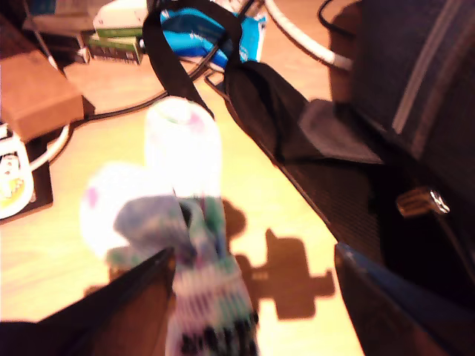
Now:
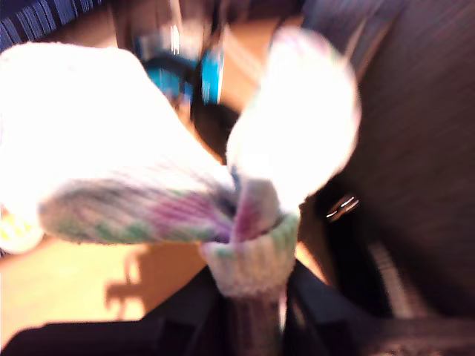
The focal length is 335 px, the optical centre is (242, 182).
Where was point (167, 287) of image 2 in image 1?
hidden
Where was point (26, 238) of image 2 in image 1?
[15, 195]
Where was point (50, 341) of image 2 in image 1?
on the gripper
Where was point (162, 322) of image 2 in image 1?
on the gripper
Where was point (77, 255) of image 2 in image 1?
[76, 224]
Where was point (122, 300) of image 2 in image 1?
hidden
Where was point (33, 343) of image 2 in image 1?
on the gripper
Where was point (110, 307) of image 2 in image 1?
hidden
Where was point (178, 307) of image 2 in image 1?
on the gripper
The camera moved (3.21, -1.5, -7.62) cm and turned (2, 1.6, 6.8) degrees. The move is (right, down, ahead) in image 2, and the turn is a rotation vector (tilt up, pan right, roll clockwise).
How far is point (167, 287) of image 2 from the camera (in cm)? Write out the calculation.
Same point in image 1: hidden, so can't triangulate
Depth by eye ≈ 33.8 cm
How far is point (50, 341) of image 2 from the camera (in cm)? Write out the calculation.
Same point in image 1: it moves with the camera, so can't triangulate
Depth by eye ≈ 5.5 cm
